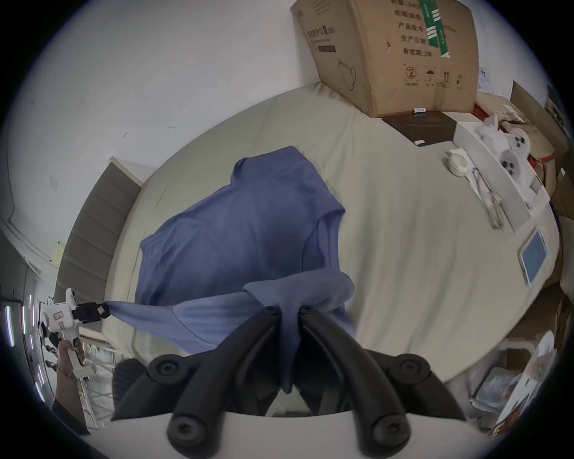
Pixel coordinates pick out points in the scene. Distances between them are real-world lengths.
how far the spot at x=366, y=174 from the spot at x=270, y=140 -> approx. 331 mm
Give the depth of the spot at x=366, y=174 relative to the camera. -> approx. 303 mm
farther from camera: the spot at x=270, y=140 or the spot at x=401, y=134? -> the spot at x=270, y=140
